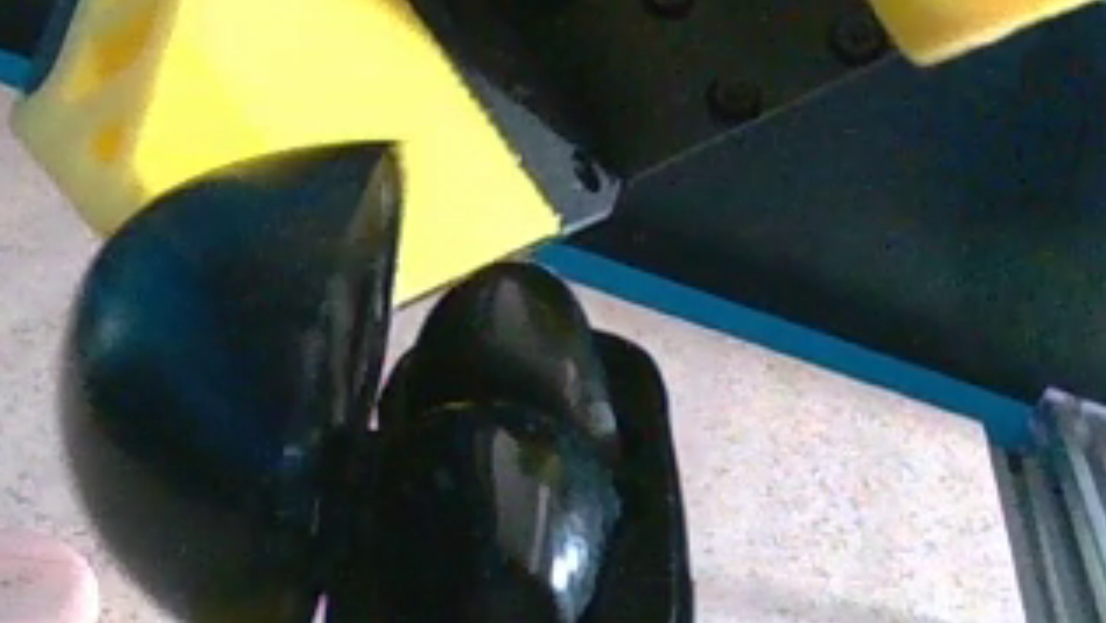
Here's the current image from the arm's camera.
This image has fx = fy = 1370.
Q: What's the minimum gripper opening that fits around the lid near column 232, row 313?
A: 1.6 centimeters
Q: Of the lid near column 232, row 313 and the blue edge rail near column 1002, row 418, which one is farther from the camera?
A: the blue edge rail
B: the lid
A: A: the blue edge rail
